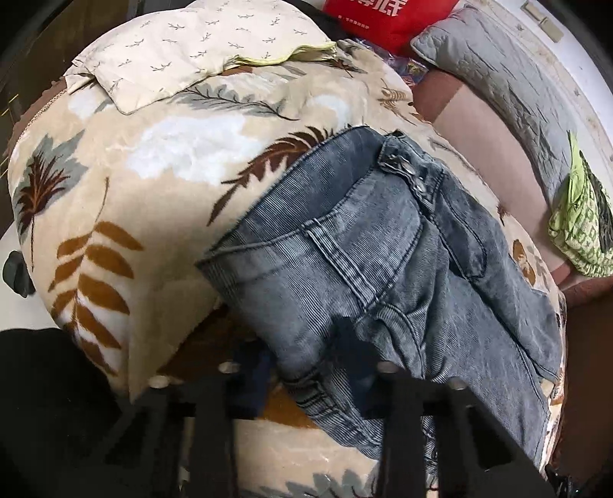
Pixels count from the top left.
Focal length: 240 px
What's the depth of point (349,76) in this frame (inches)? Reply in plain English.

In this image, the depth of point (349,76) is roughly 14.1 in.

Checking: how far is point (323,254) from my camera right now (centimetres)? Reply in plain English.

From the viewpoint of this photo, point (323,254) is 13.4 cm away.

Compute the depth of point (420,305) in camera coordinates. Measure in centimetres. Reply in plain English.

Measured from the camera, point (420,305) is 13.7 cm away.

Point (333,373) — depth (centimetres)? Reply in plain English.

The distance between the lens and point (333,373) is 9.6 cm.

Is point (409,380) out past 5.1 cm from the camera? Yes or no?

yes

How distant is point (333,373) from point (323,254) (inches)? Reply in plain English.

Straight-line distance, point (323,254) to point (333,373): 2.6 in.

